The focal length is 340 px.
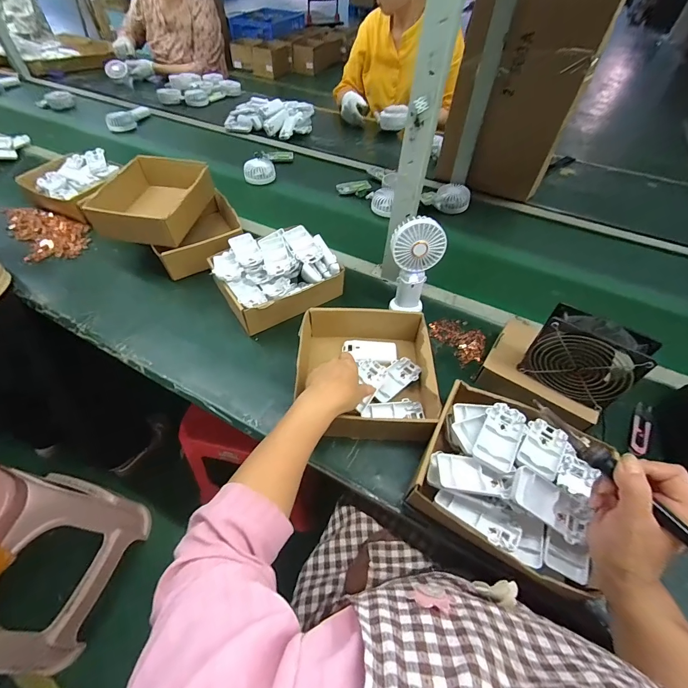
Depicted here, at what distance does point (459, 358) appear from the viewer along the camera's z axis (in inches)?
24.10

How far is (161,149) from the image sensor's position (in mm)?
1145

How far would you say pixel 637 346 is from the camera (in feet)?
1.418

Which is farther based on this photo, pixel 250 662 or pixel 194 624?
pixel 194 624

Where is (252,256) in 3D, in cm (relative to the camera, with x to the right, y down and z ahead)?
(-17.5, -16.7, 63.6)

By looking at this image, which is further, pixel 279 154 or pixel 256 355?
pixel 279 154

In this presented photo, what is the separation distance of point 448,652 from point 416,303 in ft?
1.713

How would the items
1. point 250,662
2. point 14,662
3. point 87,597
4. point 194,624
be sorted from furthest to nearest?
point 87,597 > point 14,662 > point 194,624 > point 250,662

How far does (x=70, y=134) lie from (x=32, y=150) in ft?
0.640

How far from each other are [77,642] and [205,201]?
3.766 feet

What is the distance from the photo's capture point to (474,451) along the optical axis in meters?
0.428

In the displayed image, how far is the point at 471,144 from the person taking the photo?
2.890 ft

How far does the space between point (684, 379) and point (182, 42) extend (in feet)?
7.328

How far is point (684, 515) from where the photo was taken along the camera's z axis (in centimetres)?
31.0

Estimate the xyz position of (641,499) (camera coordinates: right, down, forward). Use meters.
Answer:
(0.265, 0.139, 0.317)

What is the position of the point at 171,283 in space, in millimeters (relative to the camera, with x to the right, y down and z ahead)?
(-373, -130, 713)

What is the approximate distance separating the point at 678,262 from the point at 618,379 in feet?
1.877

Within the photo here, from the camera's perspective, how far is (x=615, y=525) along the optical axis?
12.91 inches

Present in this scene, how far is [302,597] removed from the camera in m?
0.416

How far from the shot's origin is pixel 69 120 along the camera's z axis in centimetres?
124.8

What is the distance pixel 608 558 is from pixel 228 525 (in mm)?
359

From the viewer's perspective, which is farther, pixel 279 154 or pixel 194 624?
pixel 279 154

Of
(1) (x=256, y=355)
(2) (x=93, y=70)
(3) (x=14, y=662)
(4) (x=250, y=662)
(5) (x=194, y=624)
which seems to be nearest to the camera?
(4) (x=250, y=662)
